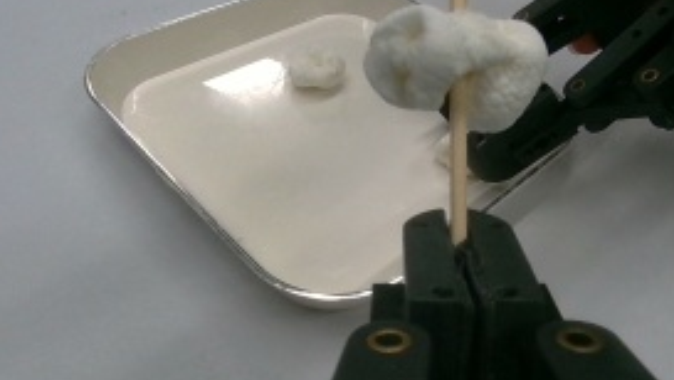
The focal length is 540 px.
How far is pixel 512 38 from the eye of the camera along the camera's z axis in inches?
4.04

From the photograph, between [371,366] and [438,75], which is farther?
[438,75]

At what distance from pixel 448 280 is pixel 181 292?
108 millimetres

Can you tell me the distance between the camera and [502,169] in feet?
0.615

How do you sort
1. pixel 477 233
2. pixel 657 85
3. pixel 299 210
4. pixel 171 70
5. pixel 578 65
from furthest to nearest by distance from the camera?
pixel 578 65
pixel 171 70
pixel 299 210
pixel 657 85
pixel 477 233

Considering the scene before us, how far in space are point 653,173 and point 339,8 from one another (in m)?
0.169

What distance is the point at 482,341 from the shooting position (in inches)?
2.94

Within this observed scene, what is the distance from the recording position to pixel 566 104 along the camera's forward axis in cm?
17.3

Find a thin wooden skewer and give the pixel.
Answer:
(457, 161)

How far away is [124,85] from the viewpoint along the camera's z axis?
221mm

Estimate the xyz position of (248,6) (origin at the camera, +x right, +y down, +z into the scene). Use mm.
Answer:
(-38, -81, 249)

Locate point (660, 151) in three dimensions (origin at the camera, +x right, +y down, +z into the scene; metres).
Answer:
(0.148, -0.018, 0.230)

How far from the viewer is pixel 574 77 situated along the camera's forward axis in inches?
6.66

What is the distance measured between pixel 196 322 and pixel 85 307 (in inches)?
1.26

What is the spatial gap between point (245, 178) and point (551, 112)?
0.359 feet

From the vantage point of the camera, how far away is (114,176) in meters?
0.197

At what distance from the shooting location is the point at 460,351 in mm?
75

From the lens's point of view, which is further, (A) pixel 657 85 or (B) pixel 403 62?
(A) pixel 657 85
